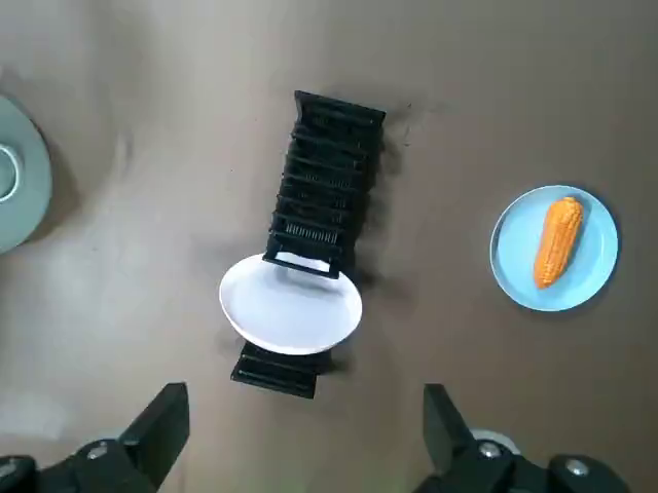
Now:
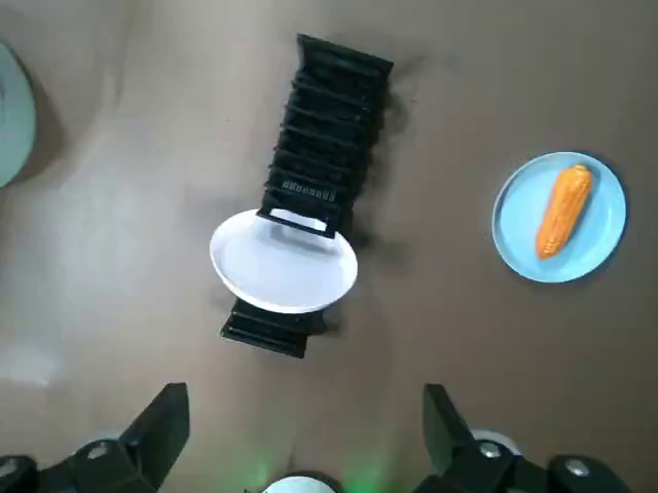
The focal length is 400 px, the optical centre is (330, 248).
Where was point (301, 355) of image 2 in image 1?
[311, 396]
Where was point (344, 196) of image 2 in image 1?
[346, 237]
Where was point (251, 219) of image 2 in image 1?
[257, 263]
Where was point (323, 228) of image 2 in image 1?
[326, 269]
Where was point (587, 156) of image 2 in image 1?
[576, 188]
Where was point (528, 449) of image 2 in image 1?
hidden
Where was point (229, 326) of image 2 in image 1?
[239, 369]
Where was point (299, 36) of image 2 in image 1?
[296, 92]
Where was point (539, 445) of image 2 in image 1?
hidden
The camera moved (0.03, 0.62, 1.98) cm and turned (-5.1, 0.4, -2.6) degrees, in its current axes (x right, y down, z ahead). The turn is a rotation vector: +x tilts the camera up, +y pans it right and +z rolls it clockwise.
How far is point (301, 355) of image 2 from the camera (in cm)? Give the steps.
Match in image 1: (311, 396)
Lens distortion: small
Without the rotation = (311, 396) rotated by (5.1, -0.4, 2.6) degrees = (303, 356)
Disparity in x = 303 − 301 = 2 px, too small to triangulate
Depth ≈ 55.0 cm
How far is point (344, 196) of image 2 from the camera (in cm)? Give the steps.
Match in image 1: (346, 237)
Lens distortion: small
Without the rotation = (346, 237) rotated by (5.1, -0.4, 2.6) degrees = (345, 202)
Disparity in y = 202 − 196 = 6 px, too small to triangulate
Depth ≈ 55.5 cm
